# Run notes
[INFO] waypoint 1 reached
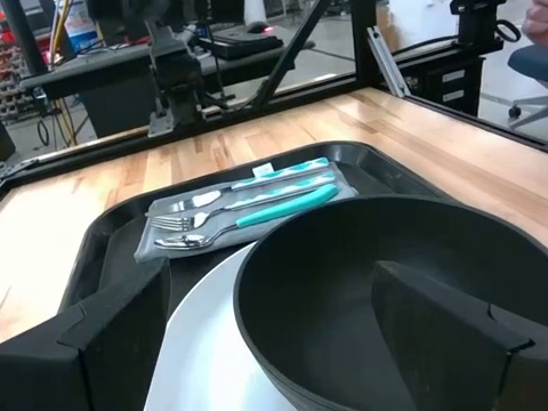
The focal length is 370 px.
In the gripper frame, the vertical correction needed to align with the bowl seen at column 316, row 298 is 8.4 cm down.
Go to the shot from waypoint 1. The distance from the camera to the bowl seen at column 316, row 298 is 24.4 cm.
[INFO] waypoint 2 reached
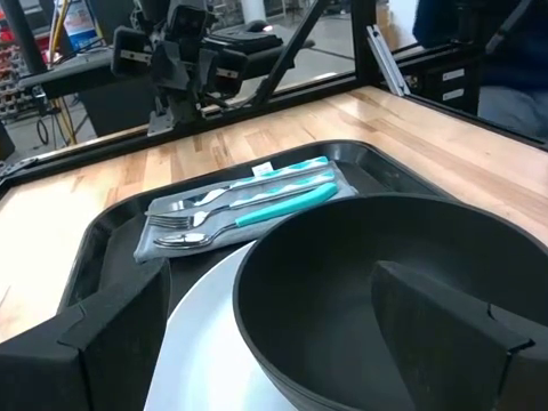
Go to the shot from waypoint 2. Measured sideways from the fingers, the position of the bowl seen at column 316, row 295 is 4.2 cm to the right.
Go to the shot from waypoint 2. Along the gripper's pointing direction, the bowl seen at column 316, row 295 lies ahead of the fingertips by 11.4 cm.
